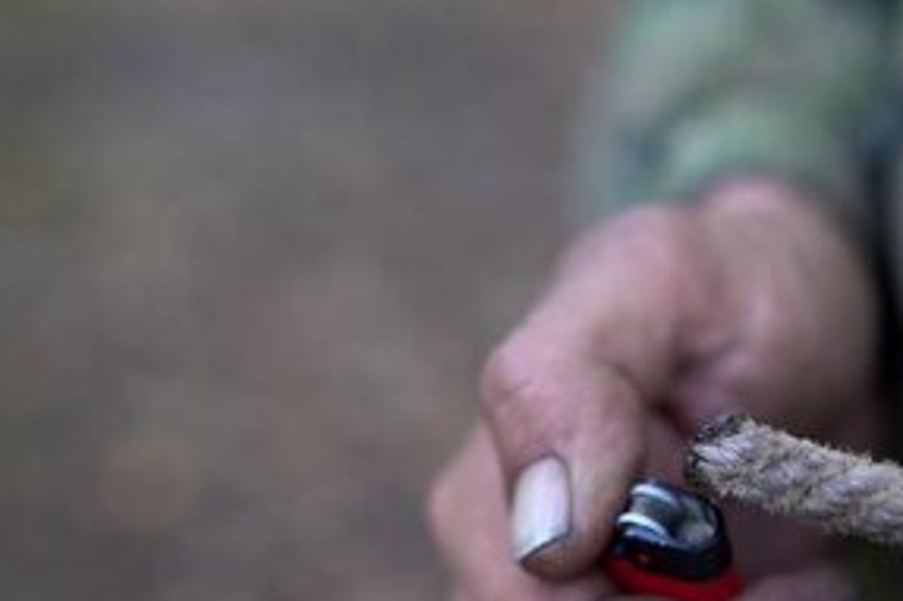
> If you measured straight from point (750, 143) to the lighter at (671, 549) with a ruler, what would you get? Tell me briefly.
About 165 mm.
> Tell me the distance from the viewpoint to the lighter at (671, 549). Tell me briefly.
Approximately 322 mm.
> In this picture, how far from the camera is point (891, 495)? Tell me briefly.
That's 287 mm.
> Compute the depth difference, point (750, 143) minus point (700, 539). Tell me briefly.
141 mm farther.
> Determine whether point (539, 382) is located at a distance greater than 600 mm from the camera. Return a boolean.
false
> If you stretched a string from point (700, 539) straight to point (891, 495), how long would it be? Tell me briefly.
Roughly 44 mm.
